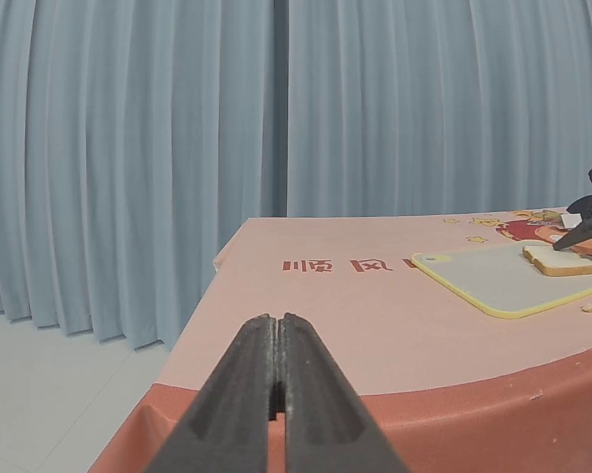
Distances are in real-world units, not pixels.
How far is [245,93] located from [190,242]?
648mm

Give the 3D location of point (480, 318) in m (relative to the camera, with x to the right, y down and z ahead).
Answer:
(0.172, 0.083, 0.283)

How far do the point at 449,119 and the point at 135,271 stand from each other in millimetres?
1466

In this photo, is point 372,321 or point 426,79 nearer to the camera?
point 372,321

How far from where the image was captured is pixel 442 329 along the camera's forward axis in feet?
0.899

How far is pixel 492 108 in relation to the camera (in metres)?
1.162

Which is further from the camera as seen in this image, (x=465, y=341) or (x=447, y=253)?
(x=447, y=253)

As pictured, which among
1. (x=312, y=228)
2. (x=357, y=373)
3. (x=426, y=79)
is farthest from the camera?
(x=426, y=79)

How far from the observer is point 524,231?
55.8cm

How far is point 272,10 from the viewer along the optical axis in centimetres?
102.8

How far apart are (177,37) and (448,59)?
112.0 centimetres

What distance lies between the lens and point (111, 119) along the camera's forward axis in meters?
1.157

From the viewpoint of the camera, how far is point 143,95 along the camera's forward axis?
114.1 centimetres

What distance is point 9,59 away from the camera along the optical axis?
1.030 metres

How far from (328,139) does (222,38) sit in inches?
22.91

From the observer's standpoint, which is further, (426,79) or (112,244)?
(112,244)

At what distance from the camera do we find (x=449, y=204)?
1243 millimetres

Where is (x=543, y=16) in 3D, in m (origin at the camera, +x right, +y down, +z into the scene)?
(1.186, -0.921, 1.024)

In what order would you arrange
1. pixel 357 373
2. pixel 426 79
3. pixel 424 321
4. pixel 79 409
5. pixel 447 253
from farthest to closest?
pixel 426 79
pixel 79 409
pixel 447 253
pixel 424 321
pixel 357 373

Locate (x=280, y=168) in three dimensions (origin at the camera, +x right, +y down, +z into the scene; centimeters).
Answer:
(-5.9, -25.9, 119.2)

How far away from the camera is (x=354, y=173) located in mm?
1218

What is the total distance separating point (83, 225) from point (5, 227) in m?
0.521

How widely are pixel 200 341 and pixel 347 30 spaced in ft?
4.018
